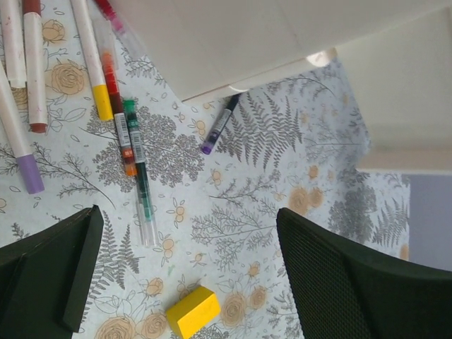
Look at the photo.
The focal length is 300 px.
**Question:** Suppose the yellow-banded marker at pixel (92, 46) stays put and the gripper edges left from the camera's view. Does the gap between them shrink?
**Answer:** yes

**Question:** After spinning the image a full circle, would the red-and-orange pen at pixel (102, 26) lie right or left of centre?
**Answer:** left

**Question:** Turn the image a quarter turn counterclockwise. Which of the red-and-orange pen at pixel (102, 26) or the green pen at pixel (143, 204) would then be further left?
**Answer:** the red-and-orange pen

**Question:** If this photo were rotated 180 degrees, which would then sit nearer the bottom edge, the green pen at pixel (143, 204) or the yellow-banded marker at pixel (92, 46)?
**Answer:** the yellow-banded marker

